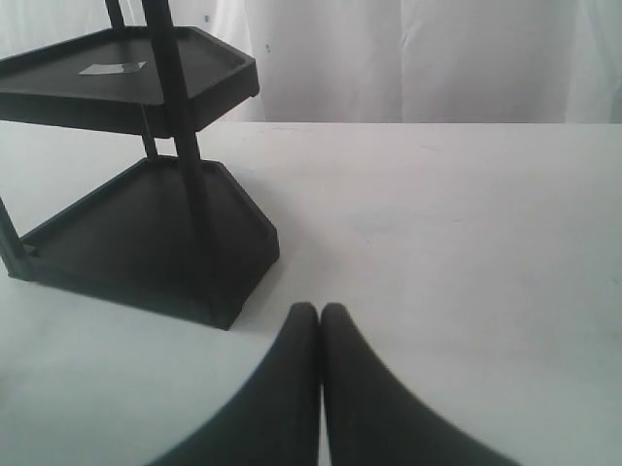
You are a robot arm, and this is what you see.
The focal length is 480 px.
Based on this photo, what's the distance between the spot at <294, 102> and the rack @ <147, 194>? (in millimeters)
Answer:
The estimated distance from the rack @ <147, 194> to the spot at <294, 102> is 350 mm.
Next, the distance between the spot at <470, 37> and the spot at <474, 236>. (in millimeters)
Answer:
Straight-line distance, the spot at <470, 37> to the spot at <474, 236>: 378 mm.
What distance separates the spot at <205, 304> from the spot at <298, 26>? (in millimeters)
Answer:
The distance separating the spot at <205, 304> and the spot at <298, 26> is roughly 526 mm.
For this photo, is the rack @ <147, 194> or the spot at <298, 26> closer to the camera?
Answer:
From the camera's viewpoint, the closer of the rack @ <147, 194> and the spot at <298, 26> is the rack @ <147, 194>.
What's the depth of the spot at <325, 233> in this frame? (in millimeters)
Answer:
The scene depth at the spot at <325, 233> is 473 mm.
Compare the spot at <474, 236> with the spot at <294, 102>: which one is closer to the camera?
Answer:
In this photo, of the spot at <474, 236> and the spot at <294, 102>, the one closer to the camera is the spot at <474, 236>.
whether the spot at <470, 37> is farther from the viewer than the spot at <612, 165>
Answer:
yes
